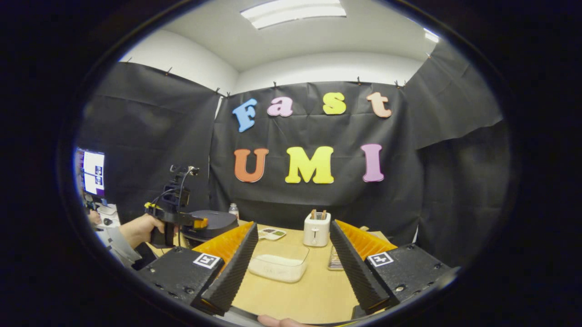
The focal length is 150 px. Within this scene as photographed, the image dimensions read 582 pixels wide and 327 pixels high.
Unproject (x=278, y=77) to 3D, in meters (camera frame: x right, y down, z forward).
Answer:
(-0.174, -1.262, 1.504)

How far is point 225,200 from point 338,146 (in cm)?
104.6

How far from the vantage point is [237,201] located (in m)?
1.086

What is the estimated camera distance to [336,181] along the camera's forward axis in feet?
3.222

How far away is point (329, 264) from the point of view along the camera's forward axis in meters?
0.400

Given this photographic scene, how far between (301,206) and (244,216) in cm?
46.6

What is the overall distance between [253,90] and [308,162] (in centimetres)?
102.7

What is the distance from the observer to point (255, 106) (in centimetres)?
122.3

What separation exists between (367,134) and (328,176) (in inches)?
18.84

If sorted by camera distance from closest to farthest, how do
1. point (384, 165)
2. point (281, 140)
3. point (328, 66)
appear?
point (384, 165) < point (281, 140) < point (328, 66)

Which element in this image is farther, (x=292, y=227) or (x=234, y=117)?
(x=234, y=117)

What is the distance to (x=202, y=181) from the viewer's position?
3.521 ft

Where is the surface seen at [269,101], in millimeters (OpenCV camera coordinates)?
(-202, -674, 1206)

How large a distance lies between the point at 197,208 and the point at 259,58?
245.9 cm

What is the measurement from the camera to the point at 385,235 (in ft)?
2.685

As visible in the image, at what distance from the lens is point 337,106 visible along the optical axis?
1100 millimetres

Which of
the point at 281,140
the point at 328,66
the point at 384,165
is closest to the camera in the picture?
the point at 384,165

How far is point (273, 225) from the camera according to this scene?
1.014 meters

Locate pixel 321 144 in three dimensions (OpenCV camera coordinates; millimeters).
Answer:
(222, -190, 1078)

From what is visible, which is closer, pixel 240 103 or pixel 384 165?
pixel 384 165

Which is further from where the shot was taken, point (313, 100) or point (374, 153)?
point (313, 100)

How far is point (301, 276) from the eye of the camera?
0.354 m

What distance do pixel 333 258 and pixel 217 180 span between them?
110.2 cm
